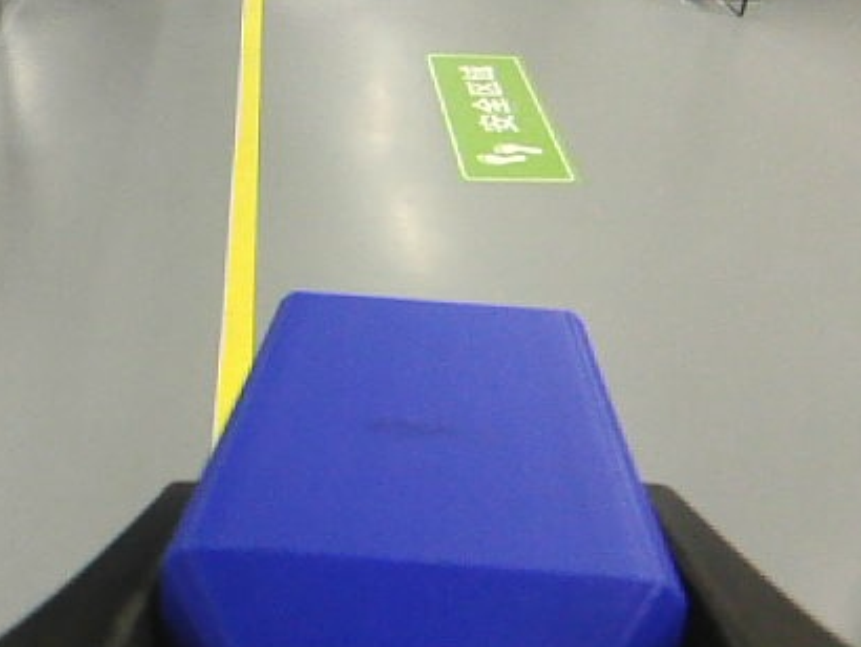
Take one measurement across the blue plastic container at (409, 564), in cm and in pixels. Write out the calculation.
Real size: about 4.5 cm
Edges: (164, 566), (670, 563)
Size in pixels = sqrt((670 - 164)^2 + (566 - 563)^2) = 506 px
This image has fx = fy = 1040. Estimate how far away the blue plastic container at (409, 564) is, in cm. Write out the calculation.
Distance from the camera = focal length * real size / size in pixels = 1040 * 4.5 / 506 = 9.2 cm
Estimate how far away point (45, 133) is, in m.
2.387
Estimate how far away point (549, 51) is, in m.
3.070
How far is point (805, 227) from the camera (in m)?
2.291
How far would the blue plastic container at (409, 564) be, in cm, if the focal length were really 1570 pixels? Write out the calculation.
Distance from the camera = focal length * real size / size in pixels = 1570 * 4.5 / 506 = 14.0 cm
